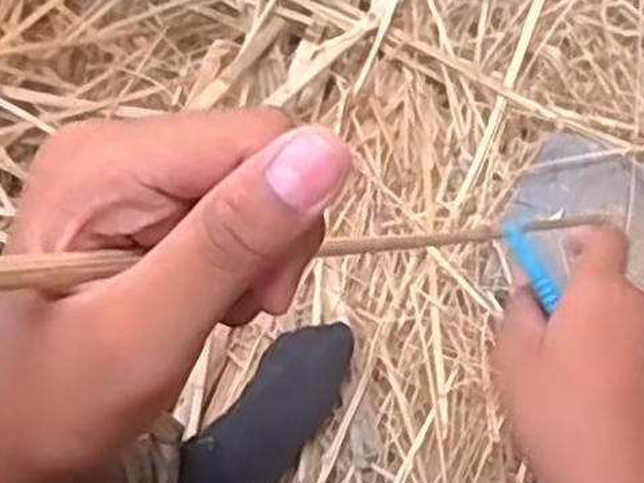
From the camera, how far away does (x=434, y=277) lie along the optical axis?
0.830m

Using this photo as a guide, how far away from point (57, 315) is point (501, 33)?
2.687 feet

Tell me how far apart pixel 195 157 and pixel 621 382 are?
0.719 ft

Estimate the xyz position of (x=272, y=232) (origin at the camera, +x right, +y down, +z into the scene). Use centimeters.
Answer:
(-1.1, -0.2, 20.3)

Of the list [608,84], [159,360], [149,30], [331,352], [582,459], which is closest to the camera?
[159,360]

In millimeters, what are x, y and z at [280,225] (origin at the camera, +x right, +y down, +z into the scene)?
(-9, -3, 204)

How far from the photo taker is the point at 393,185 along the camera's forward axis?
90.6cm

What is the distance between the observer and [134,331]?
0.204 m

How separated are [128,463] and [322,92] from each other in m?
0.493

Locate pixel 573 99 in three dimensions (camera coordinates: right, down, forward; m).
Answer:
(0.257, -0.146, 0.908)

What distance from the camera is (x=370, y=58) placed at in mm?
984

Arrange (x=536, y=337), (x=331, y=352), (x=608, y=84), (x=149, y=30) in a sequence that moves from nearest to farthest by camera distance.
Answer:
(x=536, y=337) → (x=331, y=352) → (x=608, y=84) → (x=149, y=30)

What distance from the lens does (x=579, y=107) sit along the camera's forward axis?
0.907m

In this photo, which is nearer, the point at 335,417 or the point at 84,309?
the point at 84,309

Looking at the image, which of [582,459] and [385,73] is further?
[385,73]

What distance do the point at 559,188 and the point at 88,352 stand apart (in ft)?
2.192

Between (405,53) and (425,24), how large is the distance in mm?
41

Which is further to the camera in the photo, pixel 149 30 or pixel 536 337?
pixel 149 30

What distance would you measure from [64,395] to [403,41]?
82.1 centimetres

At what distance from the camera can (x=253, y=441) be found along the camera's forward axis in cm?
76.0

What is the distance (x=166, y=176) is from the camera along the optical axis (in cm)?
21.6

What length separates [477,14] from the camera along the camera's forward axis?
38.04 inches

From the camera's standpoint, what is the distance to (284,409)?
77.5cm
